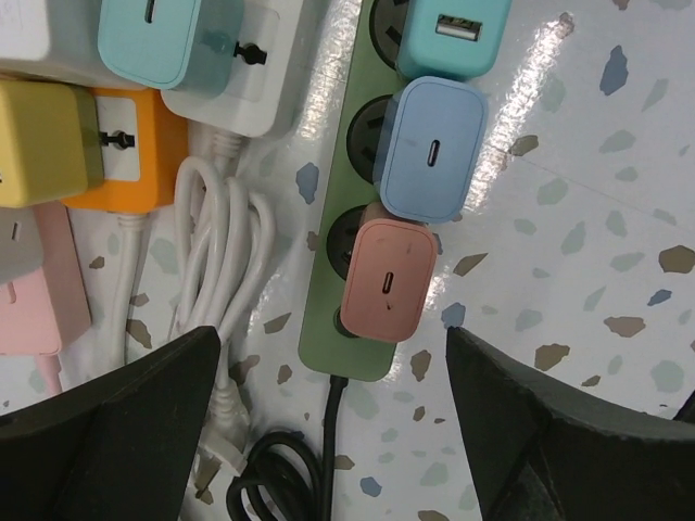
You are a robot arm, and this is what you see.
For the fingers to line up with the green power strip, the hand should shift 3 mm left.
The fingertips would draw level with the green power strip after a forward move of 22 mm.
